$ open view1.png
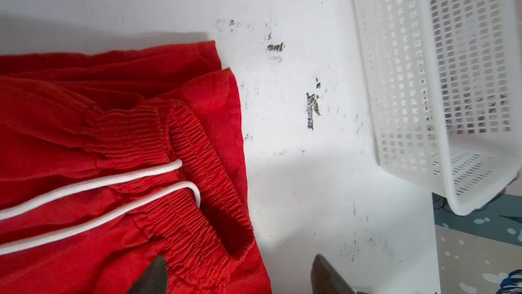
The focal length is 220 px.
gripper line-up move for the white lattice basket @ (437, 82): right: 222 mm and up: 30 mm
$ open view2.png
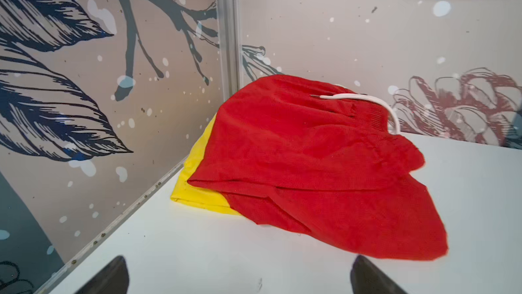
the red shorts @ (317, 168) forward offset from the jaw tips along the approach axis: 145 mm
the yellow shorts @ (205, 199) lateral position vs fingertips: left: 40 mm
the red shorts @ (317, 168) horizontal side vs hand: right
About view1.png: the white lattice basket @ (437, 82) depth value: 245 mm
